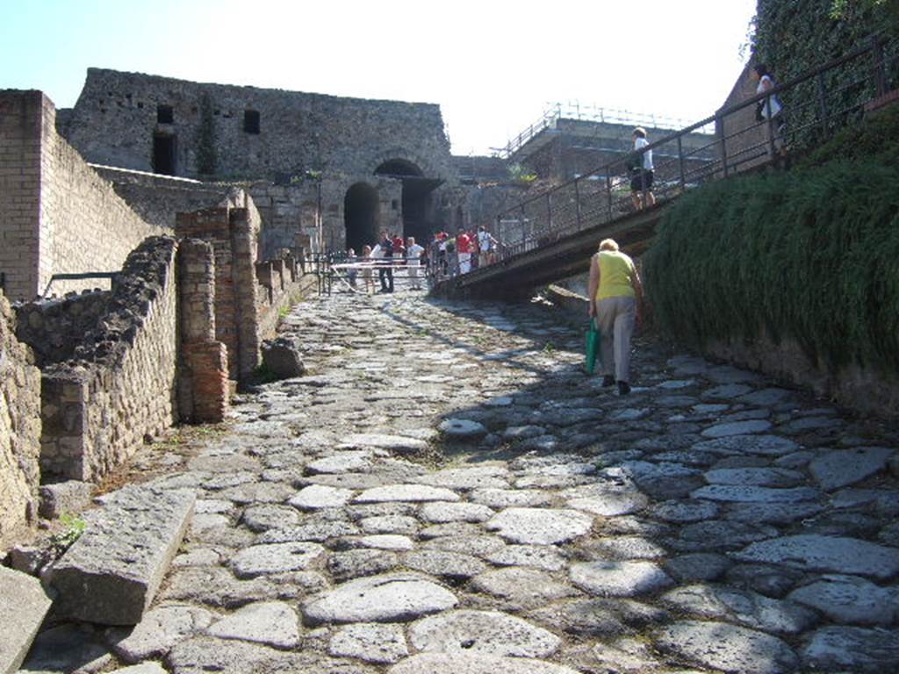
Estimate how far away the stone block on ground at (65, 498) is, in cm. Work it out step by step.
Opposite edges: (39, 502), (92, 494)
Physical span ≈ 25.8 cm
Apparent span = √((92 − 39)² + (502 − 494)²) = 54 px
Focal length ≈ 860 px
Depth = focal length × physical span / apparent span = 860 × 25.8 / 54 = 410.9 cm
